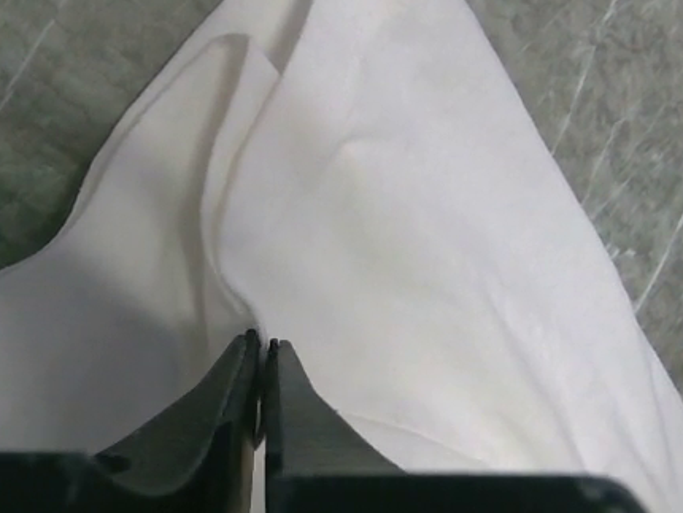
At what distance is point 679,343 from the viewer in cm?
36.5

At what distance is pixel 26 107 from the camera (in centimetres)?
12.5

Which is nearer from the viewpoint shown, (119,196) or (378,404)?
(119,196)

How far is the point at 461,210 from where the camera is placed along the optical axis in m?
0.209

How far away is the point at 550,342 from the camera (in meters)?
0.259

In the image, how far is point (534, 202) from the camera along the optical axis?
0.236 metres

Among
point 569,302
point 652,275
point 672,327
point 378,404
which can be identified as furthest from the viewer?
point 672,327

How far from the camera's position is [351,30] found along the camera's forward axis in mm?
168

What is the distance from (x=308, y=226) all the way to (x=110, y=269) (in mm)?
56

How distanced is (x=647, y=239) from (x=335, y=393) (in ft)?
0.630

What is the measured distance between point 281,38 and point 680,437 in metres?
0.333

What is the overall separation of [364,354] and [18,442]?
4.10 inches

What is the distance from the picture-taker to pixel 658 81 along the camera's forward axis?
0.277 m

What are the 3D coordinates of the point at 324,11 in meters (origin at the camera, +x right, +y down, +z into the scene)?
(-0.005, -0.063, 0.162)

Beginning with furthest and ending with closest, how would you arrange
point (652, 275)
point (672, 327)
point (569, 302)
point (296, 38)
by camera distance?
point (672, 327)
point (652, 275)
point (569, 302)
point (296, 38)

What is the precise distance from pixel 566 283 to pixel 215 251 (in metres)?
0.162

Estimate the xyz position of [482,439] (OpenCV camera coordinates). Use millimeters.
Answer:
(54, 71, 242)

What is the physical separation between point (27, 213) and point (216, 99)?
5.2 cm

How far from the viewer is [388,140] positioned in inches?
7.19

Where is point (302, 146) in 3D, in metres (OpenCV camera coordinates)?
(-0.011, -0.029, 0.165)

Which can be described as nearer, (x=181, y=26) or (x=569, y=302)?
(x=181, y=26)

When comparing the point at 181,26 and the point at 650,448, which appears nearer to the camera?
the point at 181,26

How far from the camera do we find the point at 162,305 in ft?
0.501
